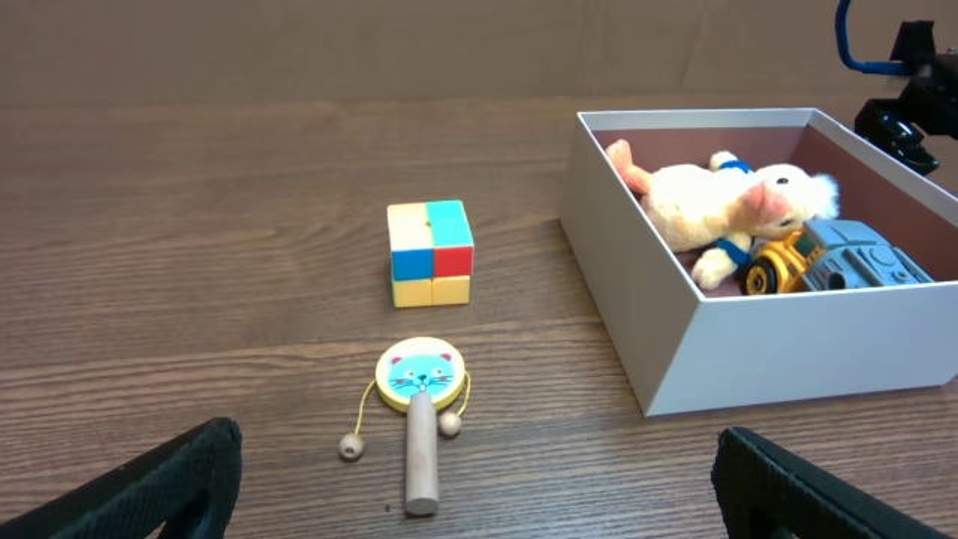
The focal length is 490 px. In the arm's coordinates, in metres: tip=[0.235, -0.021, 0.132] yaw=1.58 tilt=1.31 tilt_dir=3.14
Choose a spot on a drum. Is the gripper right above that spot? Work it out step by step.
Drum: at (421, 375)
Spot straight below the gripper: below the picture
Gap right in the picture ~ -0.025 m
Gap up in the picture ~ 0.115 m
Picture right, in the arm's axes = (cos(yaw), sin(yaw)) = (cos(1.58), sin(1.58)) = (-0.009, 1.000)
Picture up, in the arm's axes = (-sin(yaw), cos(yaw)) = (-1.000, -0.009)
Move = gap right * picture right + gap up * picture up = -0.025 * (-0.009, 1.000) + 0.115 * (-1.000, -0.009) = (-0.115, -0.026) m
Target = tip + move = (0.235, -0.021) + (-0.115, -0.026) = (0.120, -0.047) m
Distance to move = sqrt((-0.115)**2 + (-0.026)**2) = 0.118 m
Lined up (within 0.02 m)? 0.118 >= 0.02, so no
